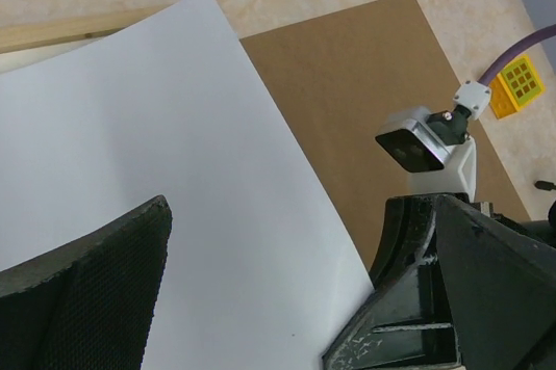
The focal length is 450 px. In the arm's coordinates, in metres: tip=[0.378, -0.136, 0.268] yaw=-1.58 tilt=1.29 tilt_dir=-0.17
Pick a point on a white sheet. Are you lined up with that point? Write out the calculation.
White sheet: pixel (8, 159)
Spot straight below the gripper: (151, 278)
Offset right in the picture ≈ -0.113 m
Offset up in the picture ≈ 0.076 m
Picture right, in the arm's axes = (cos(yaw), sin(yaw)) = (cos(-1.58), sin(-1.58)) = (-0.009, -1.000)
Picture up, in the arm's axes = (-sin(yaw), cos(yaw)) = (1.000, -0.009)
Move = offset right * picture right + offset up * picture up = -0.113 * (-0.009, -1.000) + 0.076 * (1.000, -0.009) = (0.077, 0.112) m
New position = tip + move = (0.378, -0.136) + (0.077, 0.112) = (0.455, -0.024) m
Distance to move = sqrt(0.077^2 + 0.112^2) = 0.136 m
Lined up (within 0.02 m)? 0.136 >= 0.02, so no
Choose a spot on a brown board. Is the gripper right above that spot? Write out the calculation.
Brown board: pixel (352, 65)
Spot straight below the gripper: (151, 278)
Offset right in the picture ≈ 0.194 m
Offset up in the picture ≈ 0.249 m
Picture right, in the arm's axes = (cos(yaw), sin(yaw)) = (cos(-1.58), sin(-1.58)) = (-0.009, -1.000)
Picture up, in the arm's axes = (-sin(yaw), cos(yaw)) = (1.000, -0.009)
Move = offset right * picture right + offset up * picture up = 0.194 * (-0.009, -1.000) + 0.249 * (1.000, -0.009) = (0.247, -0.196) m
New position = tip + move = (0.378, -0.136) + (0.247, -0.196) = (0.625, -0.332) m
Distance to move = sqrt(0.247^2 + (-0.196)^2) = 0.315 m
Lined up (within 0.02 m)? 0.315 >= 0.02, so no
